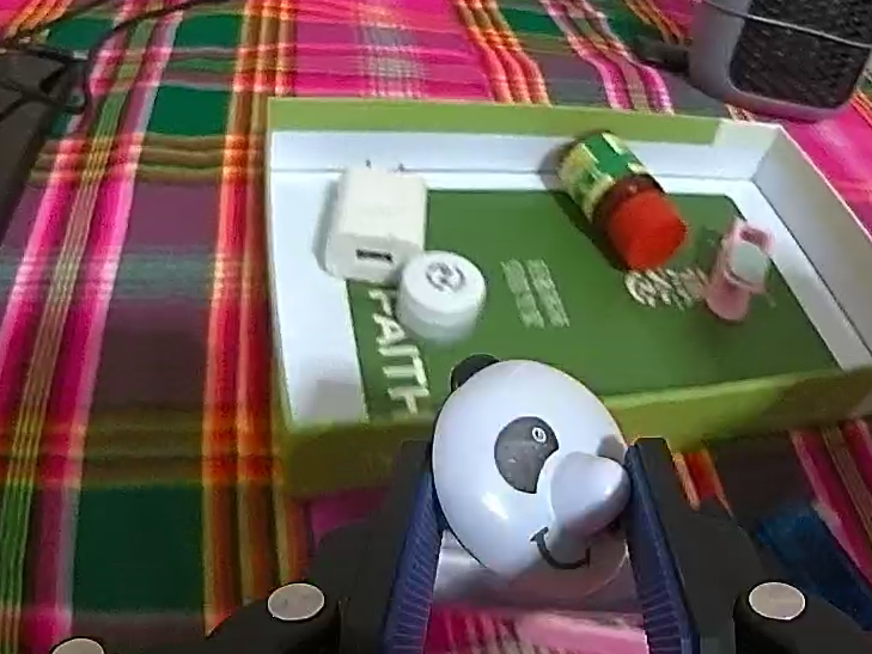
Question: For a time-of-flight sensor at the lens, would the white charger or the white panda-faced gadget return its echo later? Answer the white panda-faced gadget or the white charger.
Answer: The white charger

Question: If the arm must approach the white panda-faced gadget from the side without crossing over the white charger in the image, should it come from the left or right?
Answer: Right

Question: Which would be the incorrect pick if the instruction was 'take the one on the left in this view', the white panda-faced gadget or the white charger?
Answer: The white panda-faced gadget

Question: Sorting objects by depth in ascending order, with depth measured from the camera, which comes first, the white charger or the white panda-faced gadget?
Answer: The white panda-faced gadget

